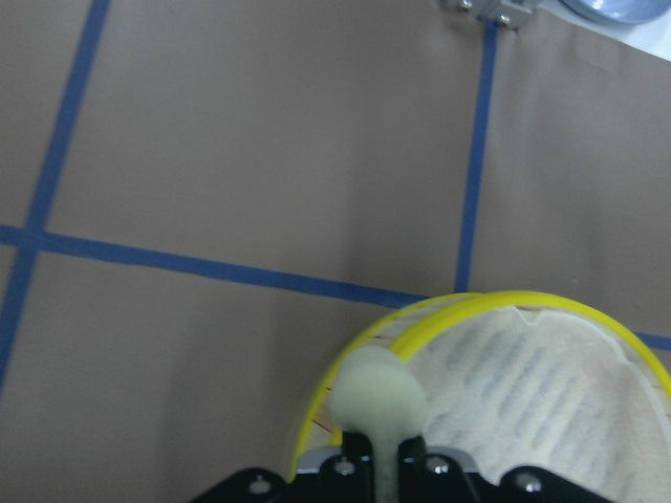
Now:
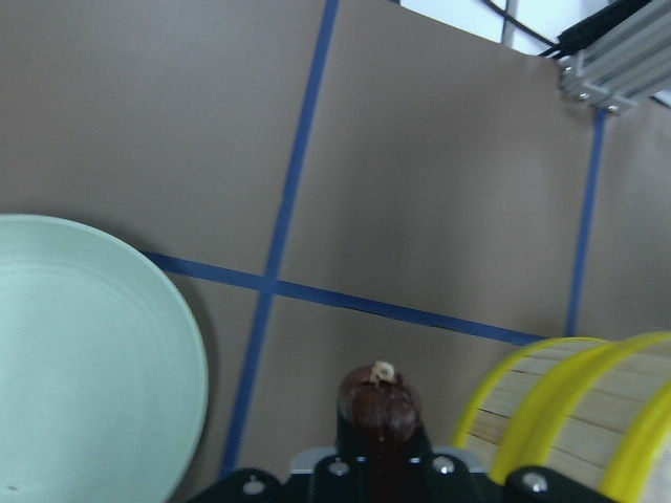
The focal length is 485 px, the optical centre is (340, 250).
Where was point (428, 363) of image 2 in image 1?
[264, 333]
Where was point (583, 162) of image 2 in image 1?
[471, 85]
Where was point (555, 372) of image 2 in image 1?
[407, 330]
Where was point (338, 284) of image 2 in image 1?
[134, 236]
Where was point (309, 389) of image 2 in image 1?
[89, 373]
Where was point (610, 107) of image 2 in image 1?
[501, 18]
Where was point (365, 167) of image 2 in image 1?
[174, 88]
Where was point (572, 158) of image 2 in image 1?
[457, 80]
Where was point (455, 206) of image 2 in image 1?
[301, 137]
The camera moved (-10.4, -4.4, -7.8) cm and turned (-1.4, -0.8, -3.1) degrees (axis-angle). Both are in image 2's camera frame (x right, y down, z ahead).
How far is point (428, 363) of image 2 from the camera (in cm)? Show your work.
Match in image 1: (264, 333)
Lens distortion: small
With the camera's turn undone = (264, 333) rotated by (1.4, 0.8, 3.1) degrees = (267, 317)
Disparity in x = 267 - 428 = -161 px
Pixels from centre = 267 - 340 = -73 px
Depth = (focal length * move right - pixels from centre * move ahead) / disparity = (485 * (-10.4) - (-73) * (-7.8)) / (-161) = (-5044 - 569.4) / (-161) = -5613.4 / (-161) = 34.9 cm
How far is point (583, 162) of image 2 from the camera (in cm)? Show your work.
Match in image 1: (471, 85)
Lens distortion: small
With the camera's turn undone = (471, 85) rotated by (1.4, 0.8, 3.1) degrees = (489, 79)
Disparity in x = 489 - 583 = -94 px
Pixels from centre = 489 - 340 = 149 px
Depth = (focal length * move right - pixels from centre * move ahead) / disparity = (485 * (-10.4) - 149 * (-7.8)) / (-94) = (-5044 - (-1162.2)) / (-94) = -3881.8 / (-94) = 41.3 cm
